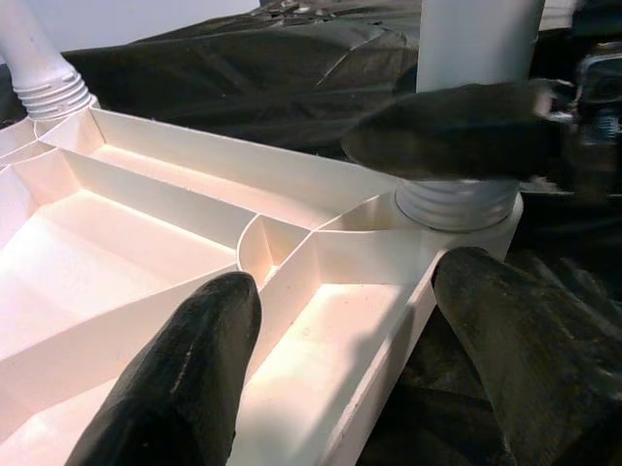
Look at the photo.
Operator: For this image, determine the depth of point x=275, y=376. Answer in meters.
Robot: about 0.148 m
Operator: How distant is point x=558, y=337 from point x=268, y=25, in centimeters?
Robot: about 56.5 cm
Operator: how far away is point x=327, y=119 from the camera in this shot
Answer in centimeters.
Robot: about 29.5 cm
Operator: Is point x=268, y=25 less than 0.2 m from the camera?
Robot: no
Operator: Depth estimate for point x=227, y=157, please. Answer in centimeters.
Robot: about 24.6 cm
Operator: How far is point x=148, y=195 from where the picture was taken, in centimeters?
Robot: about 22.4 cm
